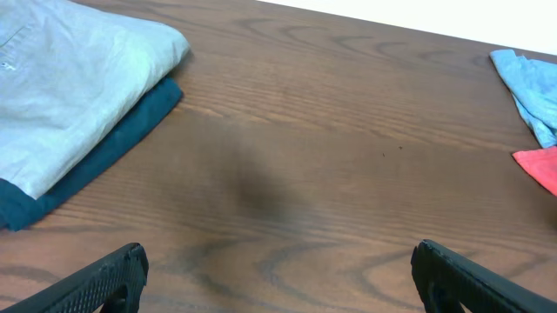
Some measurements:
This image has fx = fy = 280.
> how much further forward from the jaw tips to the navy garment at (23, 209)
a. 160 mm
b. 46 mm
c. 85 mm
a
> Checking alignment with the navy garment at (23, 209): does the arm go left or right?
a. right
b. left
b
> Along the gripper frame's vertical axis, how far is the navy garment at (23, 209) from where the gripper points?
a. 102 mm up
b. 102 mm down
b
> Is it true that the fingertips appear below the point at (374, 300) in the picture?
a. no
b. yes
a
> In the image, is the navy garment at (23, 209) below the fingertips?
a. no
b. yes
a
